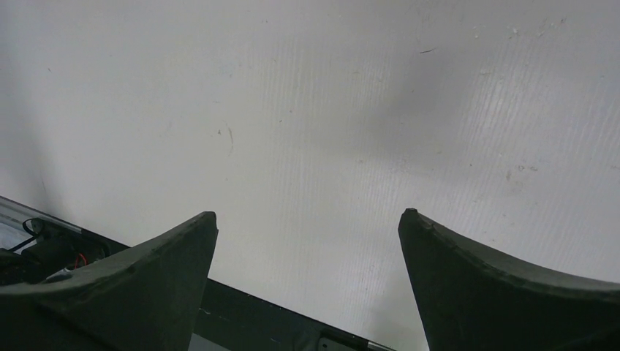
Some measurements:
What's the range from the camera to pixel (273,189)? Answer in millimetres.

381

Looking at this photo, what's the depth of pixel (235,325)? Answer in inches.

19.5

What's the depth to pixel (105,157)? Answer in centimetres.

47.8

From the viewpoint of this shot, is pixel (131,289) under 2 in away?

No.

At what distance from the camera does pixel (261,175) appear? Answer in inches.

15.0

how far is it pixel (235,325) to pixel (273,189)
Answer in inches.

10.1

